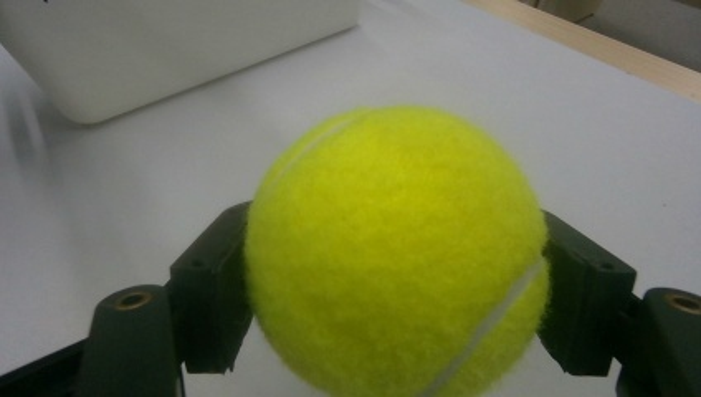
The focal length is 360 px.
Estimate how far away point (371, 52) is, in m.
0.33
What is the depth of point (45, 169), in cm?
23.5
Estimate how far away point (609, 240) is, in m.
0.20
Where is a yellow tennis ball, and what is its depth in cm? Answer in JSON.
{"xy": [397, 268], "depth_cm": 6.6}
